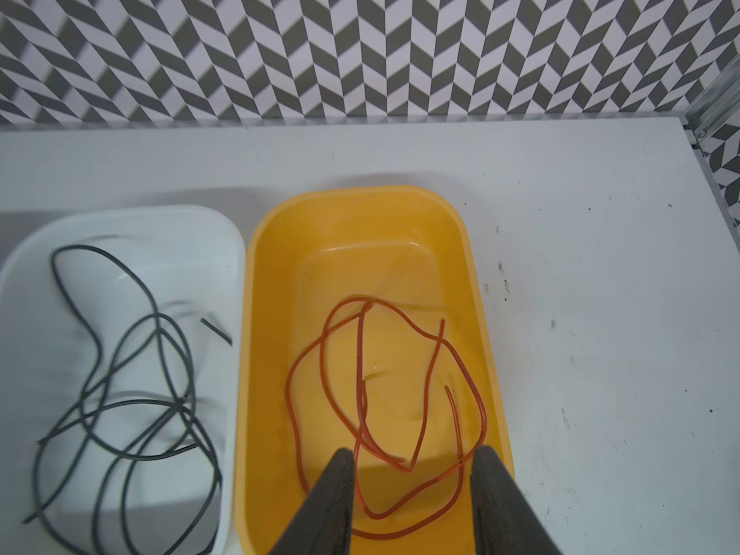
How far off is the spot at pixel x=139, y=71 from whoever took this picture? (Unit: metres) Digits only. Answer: 0.340
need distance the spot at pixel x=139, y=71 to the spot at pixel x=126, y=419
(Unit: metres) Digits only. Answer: 0.310
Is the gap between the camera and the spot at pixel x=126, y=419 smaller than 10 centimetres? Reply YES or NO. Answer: NO
